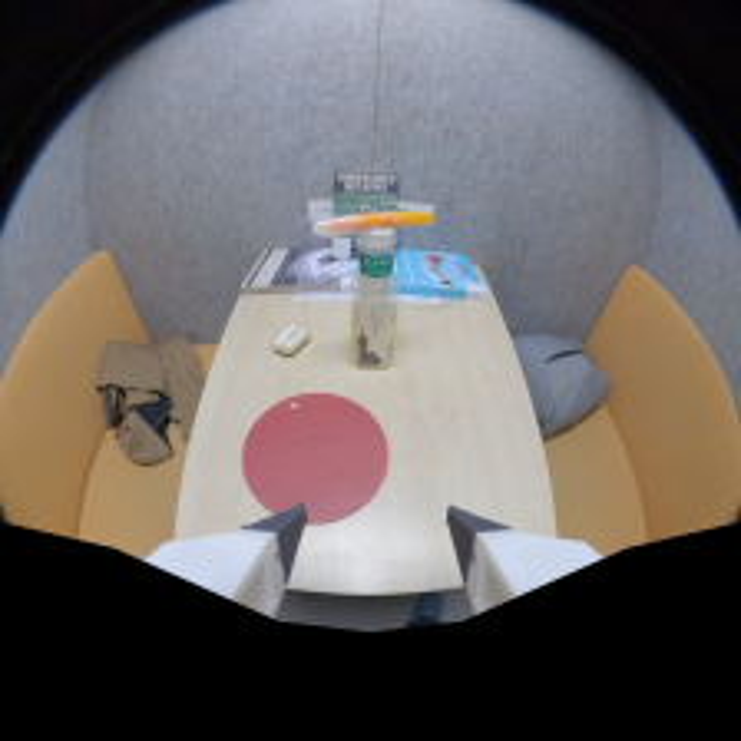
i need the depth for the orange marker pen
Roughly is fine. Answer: Roughly 275 mm
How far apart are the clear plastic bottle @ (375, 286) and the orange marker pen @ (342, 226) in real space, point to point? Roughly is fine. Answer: Roughly 83 mm
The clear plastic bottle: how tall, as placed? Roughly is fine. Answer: Roughly 198 mm
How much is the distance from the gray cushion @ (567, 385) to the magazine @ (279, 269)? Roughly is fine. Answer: Roughly 739 mm
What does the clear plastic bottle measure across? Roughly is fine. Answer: Roughly 52 mm
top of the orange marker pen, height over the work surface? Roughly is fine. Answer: Roughly 221 mm
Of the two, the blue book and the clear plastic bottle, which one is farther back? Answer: The blue book
